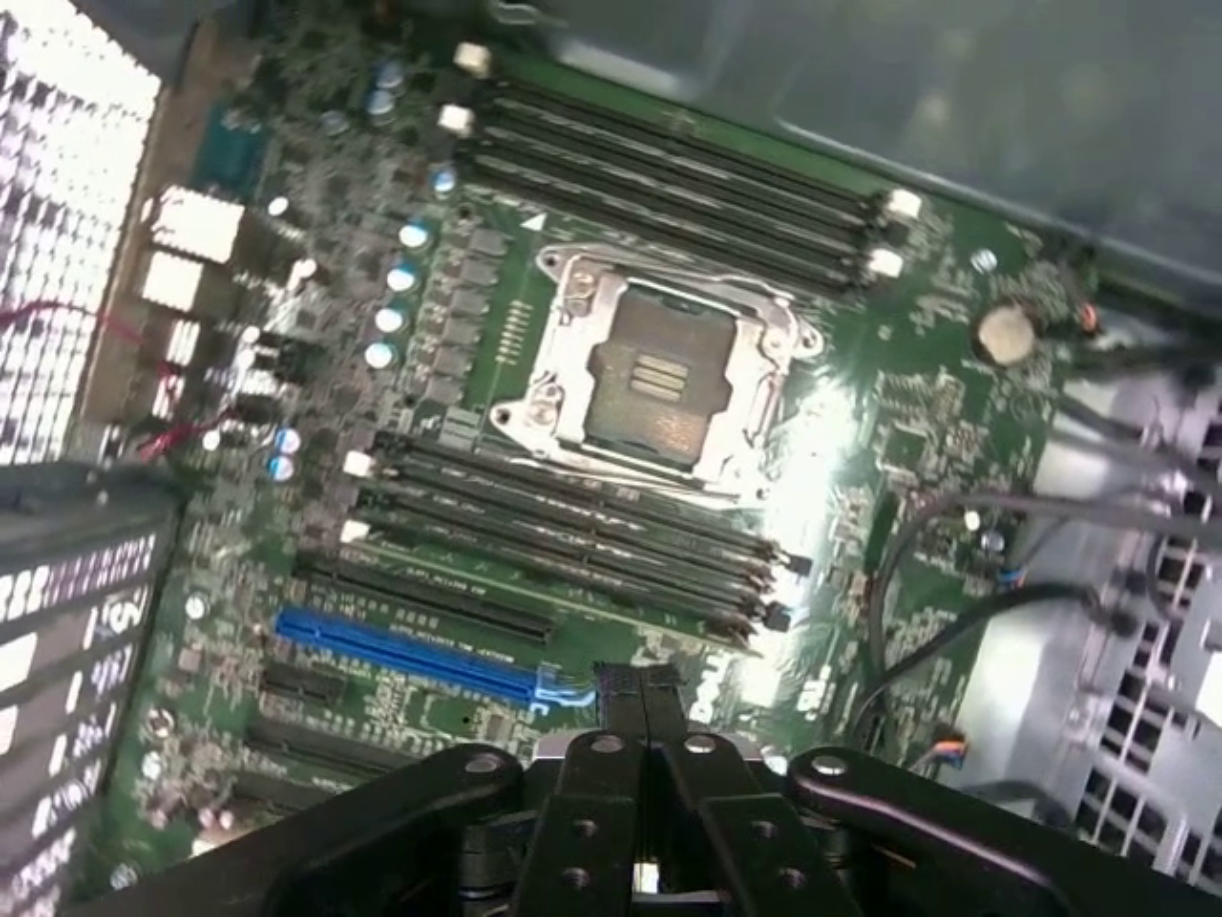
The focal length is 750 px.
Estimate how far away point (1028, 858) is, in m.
0.080
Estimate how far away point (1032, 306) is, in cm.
26.4
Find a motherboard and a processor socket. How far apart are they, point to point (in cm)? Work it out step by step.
Motherboard: pixel (579, 373), depth ≈ 25.2 cm
Processor socket: pixel (659, 362), depth ≈ 25.8 cm
Offset across the image ≈ 2.8 cm
Depth offset = 25.8 - 25.2 = 0.6 cm
Distance = √(offset across the image² + depth offset²) = √(2.8² + 0.6²) = 2.9 cm
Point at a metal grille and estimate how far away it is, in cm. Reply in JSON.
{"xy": [79, 100], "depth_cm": 18.2}
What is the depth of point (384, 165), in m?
0.251
